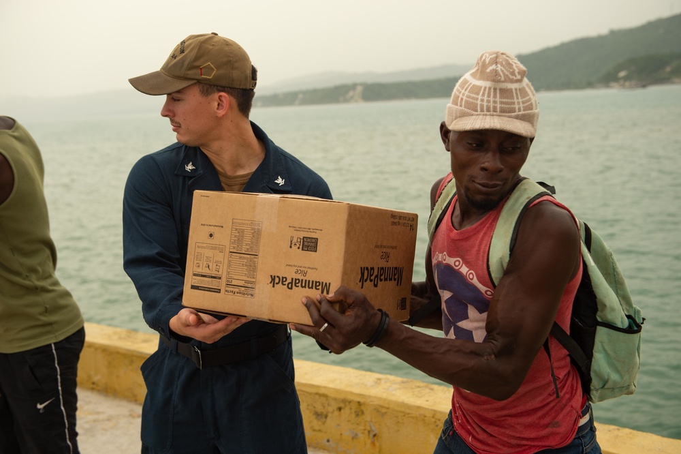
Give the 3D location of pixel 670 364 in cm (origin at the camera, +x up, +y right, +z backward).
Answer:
(-196, 470, -954)

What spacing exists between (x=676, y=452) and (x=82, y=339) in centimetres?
296

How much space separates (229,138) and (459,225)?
40.6 inches

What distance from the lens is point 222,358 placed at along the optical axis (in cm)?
251

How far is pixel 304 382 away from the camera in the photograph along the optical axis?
4203mm

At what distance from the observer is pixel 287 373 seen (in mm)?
2703

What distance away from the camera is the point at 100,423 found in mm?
4688

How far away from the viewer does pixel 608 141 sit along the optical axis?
146ft

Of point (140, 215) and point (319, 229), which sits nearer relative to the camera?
point (319, 229)

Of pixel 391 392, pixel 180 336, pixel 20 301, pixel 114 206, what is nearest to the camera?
pixel 180 336

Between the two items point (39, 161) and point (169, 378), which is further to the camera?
point (39, 161)

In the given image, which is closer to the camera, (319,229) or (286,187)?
(319,229)

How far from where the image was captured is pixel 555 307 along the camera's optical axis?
6.04ft

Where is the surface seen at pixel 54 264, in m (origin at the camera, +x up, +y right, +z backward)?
(-0.19, -1.44, -3.37)

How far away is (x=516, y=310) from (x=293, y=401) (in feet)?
3.87

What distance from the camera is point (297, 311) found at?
6.60 feet

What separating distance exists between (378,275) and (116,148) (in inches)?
2586

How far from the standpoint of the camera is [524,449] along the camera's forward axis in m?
2.02

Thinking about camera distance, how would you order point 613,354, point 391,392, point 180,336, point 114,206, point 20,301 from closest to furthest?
point 613,354, point 180,336, point 20,301, point 391,392, point 114,206

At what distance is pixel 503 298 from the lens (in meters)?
1.85

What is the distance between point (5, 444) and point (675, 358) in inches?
365

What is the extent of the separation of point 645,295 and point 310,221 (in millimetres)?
12826

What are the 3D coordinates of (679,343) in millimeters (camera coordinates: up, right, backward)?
(-1813, 5302, -10453)
